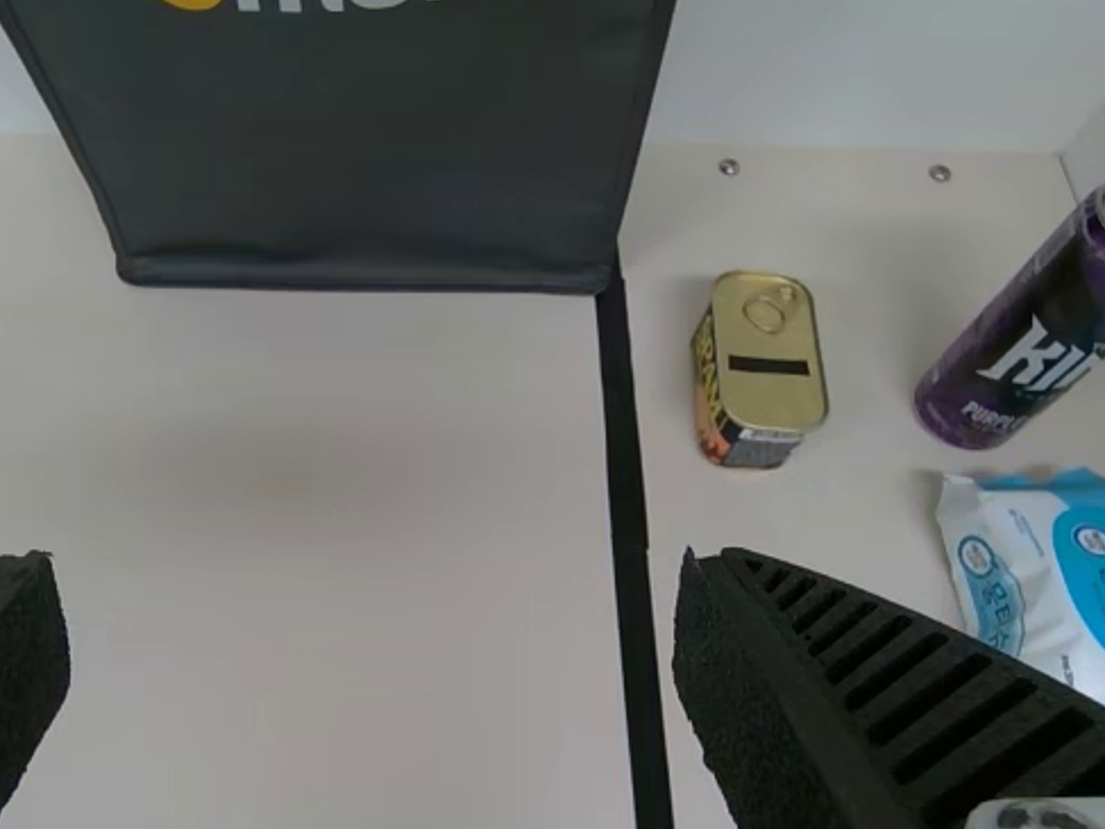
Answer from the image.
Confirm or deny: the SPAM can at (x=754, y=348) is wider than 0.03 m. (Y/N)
Y
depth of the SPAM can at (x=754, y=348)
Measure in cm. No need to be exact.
47
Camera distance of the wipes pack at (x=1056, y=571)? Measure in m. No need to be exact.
0.41
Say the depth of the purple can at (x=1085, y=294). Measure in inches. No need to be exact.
15
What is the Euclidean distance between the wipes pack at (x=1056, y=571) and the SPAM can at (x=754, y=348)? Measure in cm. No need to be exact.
18
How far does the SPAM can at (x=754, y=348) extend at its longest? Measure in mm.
107
